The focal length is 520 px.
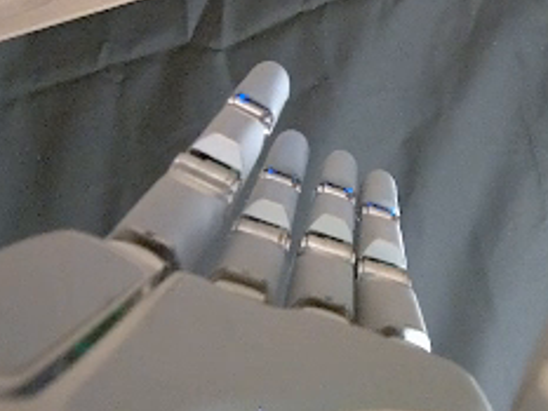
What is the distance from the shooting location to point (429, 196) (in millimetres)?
552

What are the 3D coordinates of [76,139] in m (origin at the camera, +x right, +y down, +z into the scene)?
(-0.182, -0.060, 0.556)

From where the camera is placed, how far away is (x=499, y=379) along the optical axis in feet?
1.958

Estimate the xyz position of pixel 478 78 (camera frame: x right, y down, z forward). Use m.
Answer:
(0.221, -0.126, 0.524)

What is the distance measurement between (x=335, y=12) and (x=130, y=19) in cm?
19.4

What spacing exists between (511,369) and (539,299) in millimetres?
88

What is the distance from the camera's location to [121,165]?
558mm

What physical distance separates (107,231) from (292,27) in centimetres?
26.5

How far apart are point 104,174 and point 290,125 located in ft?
0.611

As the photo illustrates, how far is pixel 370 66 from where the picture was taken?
526mm

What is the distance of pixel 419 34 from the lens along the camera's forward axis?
51.8 cm

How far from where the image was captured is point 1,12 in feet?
1.462

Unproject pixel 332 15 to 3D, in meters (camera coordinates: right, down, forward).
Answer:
(0.062, -0.177, 0.517)

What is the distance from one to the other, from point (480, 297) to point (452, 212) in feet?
0.335

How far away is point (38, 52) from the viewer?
541mm

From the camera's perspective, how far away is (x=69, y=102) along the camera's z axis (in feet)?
1.801

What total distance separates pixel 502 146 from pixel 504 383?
10.62 inches

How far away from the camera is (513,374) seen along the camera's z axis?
1.953 ft
